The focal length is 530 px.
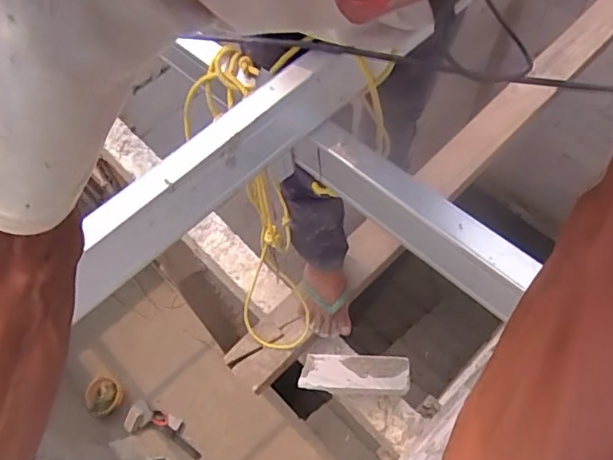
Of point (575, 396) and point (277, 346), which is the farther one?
point (277, 346)

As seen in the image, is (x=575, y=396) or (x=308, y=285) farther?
(x=308, y=285)

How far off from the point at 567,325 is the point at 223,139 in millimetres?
367

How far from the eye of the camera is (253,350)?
1264 mm

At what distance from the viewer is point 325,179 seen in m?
0.653

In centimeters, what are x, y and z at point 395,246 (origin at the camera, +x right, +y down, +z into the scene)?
(22.8, 4.2, 136.9)

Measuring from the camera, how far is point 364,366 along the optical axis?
1214 mm

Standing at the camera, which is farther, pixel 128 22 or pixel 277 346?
pixel 277 346

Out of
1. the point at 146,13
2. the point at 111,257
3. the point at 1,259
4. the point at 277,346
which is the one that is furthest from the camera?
the point at 277,346

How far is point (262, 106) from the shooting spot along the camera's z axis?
21.59 inches

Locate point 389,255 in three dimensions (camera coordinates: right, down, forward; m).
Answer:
(0.214, 0.067, 1.367)

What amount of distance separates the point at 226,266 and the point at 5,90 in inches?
47.40

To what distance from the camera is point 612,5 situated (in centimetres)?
158.1

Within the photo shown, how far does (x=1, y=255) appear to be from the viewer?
0.314 metres

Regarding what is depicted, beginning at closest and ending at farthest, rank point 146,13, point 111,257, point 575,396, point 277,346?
1. point 575,396
2. point 146,13
3. point 111,257
4. point 277,346

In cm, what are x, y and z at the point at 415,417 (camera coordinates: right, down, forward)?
(25.3, 43.5, 123.8)

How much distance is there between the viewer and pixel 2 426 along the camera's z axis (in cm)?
30.7

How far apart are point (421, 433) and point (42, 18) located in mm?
1184

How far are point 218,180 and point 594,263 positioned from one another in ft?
1.237

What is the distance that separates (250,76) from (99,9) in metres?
0.430

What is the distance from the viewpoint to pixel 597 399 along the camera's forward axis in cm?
24.4

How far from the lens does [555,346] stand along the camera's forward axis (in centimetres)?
27.0

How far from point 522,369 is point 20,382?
0.942 feet
